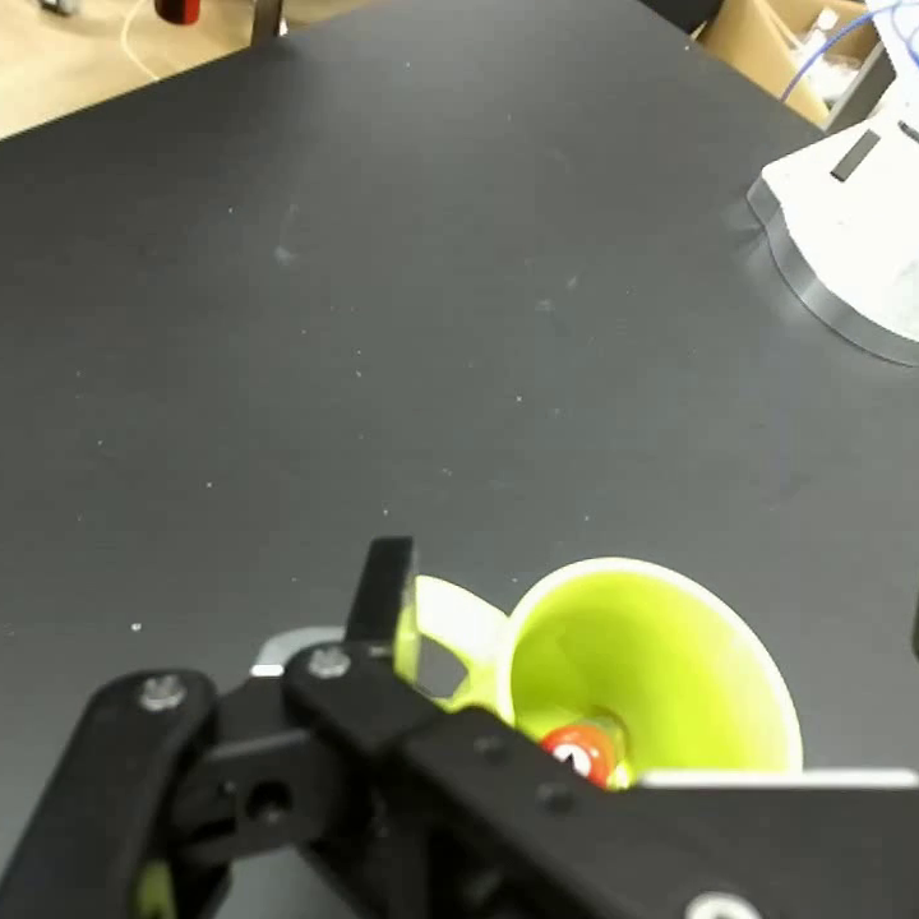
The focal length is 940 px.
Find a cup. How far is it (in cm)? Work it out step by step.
Pixel: (622, 646)
Opposite edges: (465, 678), (771, 660)
Apparent span = √((771 - 465)² + (678 - 660)²) = 307 px
Real span ≈ 8.4 cm
Depth = focal length × real span / apparent span = 940 × 8.4 / 307 = 25.7 cm
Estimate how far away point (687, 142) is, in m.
0.608
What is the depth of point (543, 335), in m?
0.454
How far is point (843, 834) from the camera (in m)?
0.089
